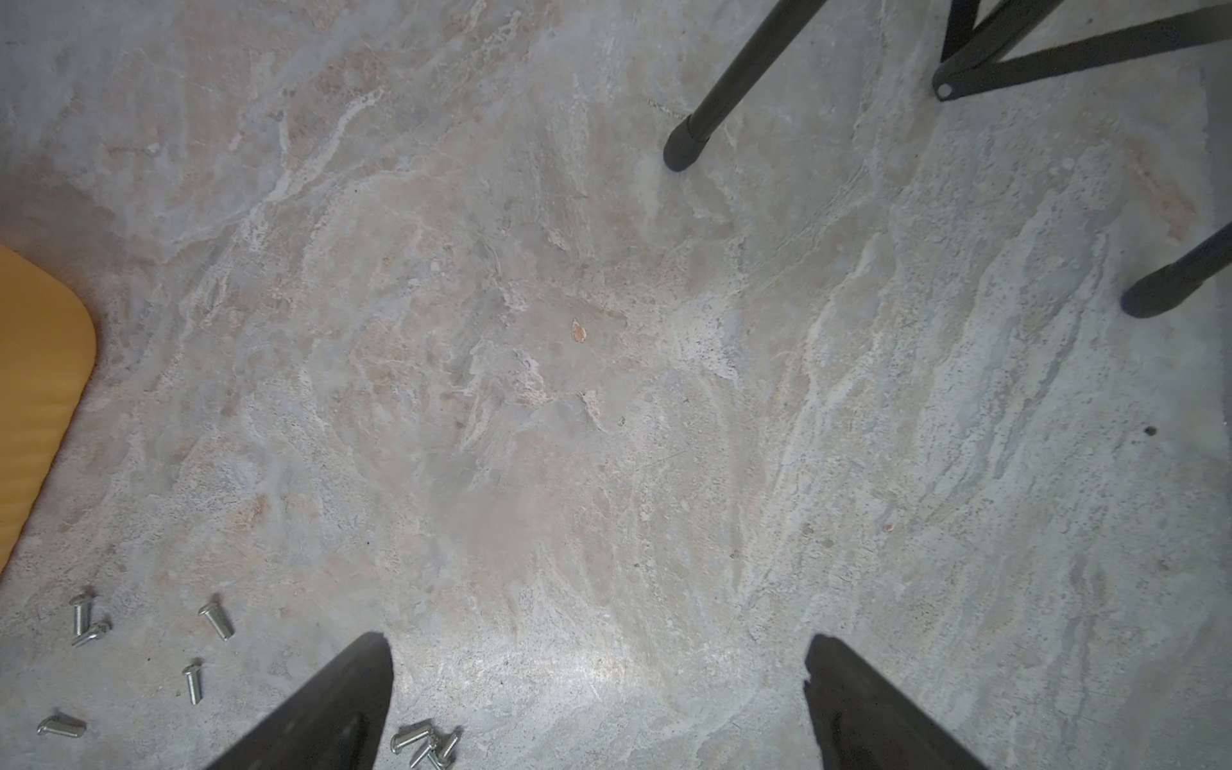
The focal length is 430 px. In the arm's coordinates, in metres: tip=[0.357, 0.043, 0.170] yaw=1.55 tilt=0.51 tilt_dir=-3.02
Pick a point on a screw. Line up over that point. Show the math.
Screw: at (212, 611)
Where the gripper would land: (620, 513)
Gap right in the image ≈ -0.252 m
Gap up in the image ≈ -0.061 m
Image right, in the arm's axes = (cos(yaw), sin(yaw)) = (cos(1.55), sin(1.55)) = (0.021, 1.000)
Image up, in the arm's axes = (-sin(yaw), cos(yaw)) = (-1.000, 0.021)
Move = gap right × image right + gap up × image up = -0.252 × (0.021, 1.000) + (-0.061) × (-1.000, 0.021) = (0.056, -0.253) m
Goal = tip + move = (0.357, 0.043) + (0.056, -0.253) = (0.413, -0.210) m
Distance to move = √(0.056² + (-0.253)²) = 0.259 m
Lined up to begin with (within 0.02 m)? 0.259 ≥ 0.02, so no
